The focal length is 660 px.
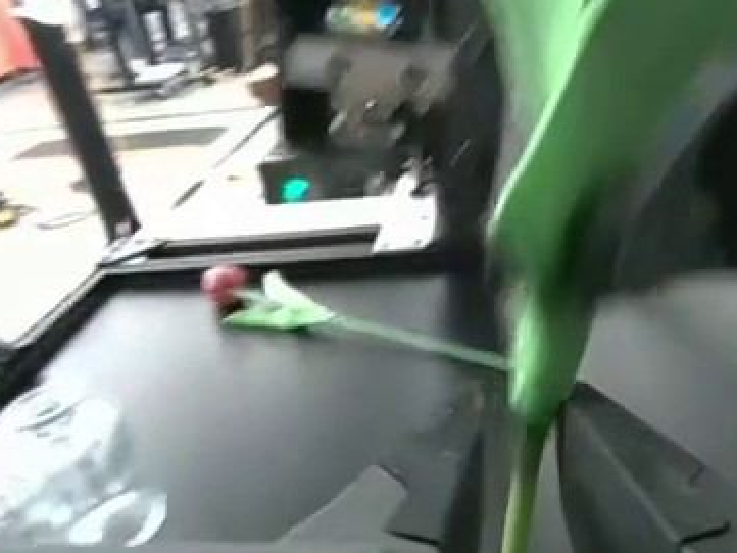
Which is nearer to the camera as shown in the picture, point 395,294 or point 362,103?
point 362,103

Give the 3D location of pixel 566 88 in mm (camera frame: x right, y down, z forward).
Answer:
(22, -21, 72)

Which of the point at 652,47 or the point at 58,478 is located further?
the point at 58,478

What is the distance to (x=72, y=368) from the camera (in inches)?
22.99

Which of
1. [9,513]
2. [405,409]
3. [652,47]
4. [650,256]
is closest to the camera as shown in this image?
[652,47]

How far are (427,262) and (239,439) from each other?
0.249 m

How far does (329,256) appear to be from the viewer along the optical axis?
652mm

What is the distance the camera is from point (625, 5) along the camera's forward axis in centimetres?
6.7

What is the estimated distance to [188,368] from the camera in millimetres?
550

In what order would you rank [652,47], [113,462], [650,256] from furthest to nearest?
[113,462], [650,256], [652,47]

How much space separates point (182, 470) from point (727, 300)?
416 mm

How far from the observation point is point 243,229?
0.749 m

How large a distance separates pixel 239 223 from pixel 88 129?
2055 millimetres

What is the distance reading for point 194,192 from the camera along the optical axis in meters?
3.382

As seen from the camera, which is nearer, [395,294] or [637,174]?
[637,174]

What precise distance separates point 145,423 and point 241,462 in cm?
9.6

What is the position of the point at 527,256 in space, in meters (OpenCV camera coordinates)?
(0.020, -0.003, 0.082)

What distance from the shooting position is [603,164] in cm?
7.6

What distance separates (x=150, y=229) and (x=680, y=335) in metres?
0.585

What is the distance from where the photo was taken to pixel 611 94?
0.072 m

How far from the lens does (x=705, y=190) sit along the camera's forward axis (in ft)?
0.375

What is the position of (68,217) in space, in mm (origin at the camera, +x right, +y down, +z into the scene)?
(-1451, -286, 3486)
